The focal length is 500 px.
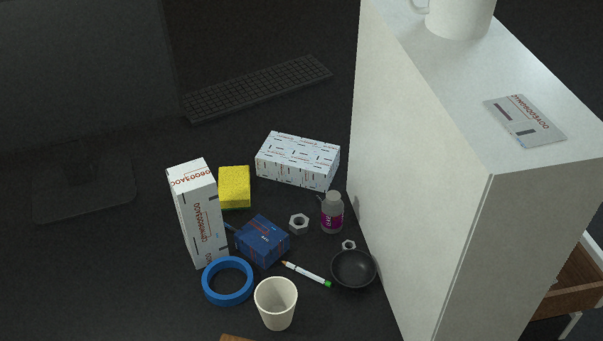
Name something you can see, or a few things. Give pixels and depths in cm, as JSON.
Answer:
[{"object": "bowl", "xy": [353, 268], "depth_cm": 97.2}]

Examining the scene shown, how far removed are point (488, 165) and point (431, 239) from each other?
7.60 inches

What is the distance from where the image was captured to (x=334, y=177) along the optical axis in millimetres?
1156

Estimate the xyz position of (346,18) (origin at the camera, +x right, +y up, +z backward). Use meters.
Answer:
(0.153, 0.514, -1.699)

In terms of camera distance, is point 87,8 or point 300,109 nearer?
point 87,8

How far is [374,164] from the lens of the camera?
0.882m

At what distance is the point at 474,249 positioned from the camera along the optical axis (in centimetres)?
58.5

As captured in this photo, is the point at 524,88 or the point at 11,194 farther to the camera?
the point at 11,194

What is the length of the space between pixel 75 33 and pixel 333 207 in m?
0.572

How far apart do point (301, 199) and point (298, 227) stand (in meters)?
0.097

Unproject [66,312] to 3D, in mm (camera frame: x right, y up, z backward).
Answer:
(-427, -259, -914)

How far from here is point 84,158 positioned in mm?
1090

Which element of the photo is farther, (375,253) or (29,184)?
(29,184)

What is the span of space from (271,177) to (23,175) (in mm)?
579

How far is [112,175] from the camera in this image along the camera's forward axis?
1153 mm

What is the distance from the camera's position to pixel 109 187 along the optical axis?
1127mm

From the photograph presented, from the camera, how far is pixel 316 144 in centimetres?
115.0

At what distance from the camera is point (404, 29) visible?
70.6 cm
